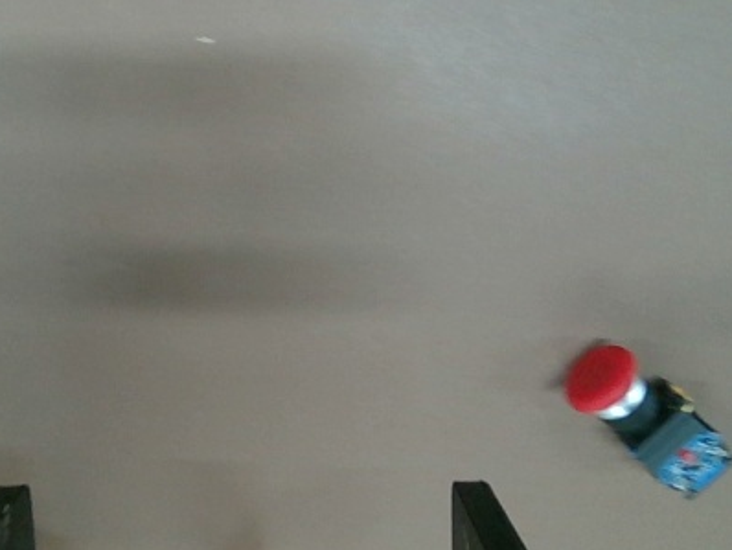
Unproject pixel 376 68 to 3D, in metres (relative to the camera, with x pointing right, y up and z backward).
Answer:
(0.004, 0.097, -0.333)

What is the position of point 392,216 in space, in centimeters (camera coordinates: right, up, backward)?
(1.2, 2.9, -35.3)

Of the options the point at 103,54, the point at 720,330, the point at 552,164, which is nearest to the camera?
the point at 103,54

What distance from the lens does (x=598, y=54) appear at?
0.336m

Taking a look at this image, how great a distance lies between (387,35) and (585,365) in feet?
0.619

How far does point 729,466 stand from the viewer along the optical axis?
36.8cm

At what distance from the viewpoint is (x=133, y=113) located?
1.088ft

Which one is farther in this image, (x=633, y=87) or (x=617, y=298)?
(x=617, y=298)

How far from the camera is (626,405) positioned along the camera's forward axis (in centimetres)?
35.5

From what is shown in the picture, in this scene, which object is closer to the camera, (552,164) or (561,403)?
(552,164)

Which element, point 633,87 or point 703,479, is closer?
point 633,87

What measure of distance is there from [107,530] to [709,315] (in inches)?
13.37

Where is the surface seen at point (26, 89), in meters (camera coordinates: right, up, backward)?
(-0.165, 0.090, -0.325)

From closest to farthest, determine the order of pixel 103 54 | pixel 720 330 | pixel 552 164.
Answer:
pixel 103 54, pixel 552 164, pixel 720 330

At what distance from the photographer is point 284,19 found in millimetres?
324

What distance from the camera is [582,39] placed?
0.334m

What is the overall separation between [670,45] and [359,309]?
19.1 cm

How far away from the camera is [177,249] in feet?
1.153

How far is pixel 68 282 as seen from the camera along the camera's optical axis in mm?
353

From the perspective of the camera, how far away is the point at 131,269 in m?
0.353

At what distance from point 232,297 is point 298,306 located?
1.34 inches

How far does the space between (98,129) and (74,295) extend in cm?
8.7

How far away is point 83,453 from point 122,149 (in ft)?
0.553
